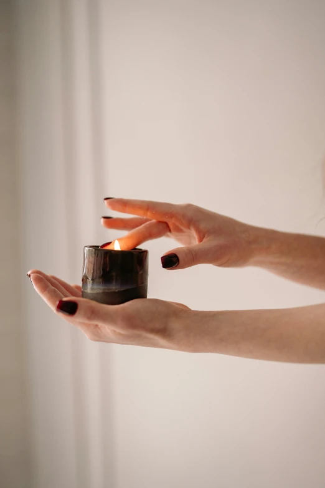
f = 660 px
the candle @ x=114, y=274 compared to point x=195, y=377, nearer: candle @ x=114, y=274
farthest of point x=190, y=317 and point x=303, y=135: point x=303, y=135
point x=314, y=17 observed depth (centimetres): 89.5
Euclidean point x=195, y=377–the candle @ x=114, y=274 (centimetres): 40.7
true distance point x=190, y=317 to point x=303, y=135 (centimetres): 35.2
